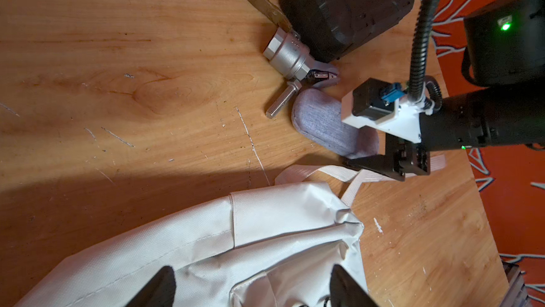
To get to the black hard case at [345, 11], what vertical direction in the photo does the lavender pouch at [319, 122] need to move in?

up

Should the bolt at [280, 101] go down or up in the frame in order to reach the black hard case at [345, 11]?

up

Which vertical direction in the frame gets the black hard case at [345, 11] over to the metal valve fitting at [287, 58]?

down

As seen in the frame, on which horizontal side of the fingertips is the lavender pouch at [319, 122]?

right

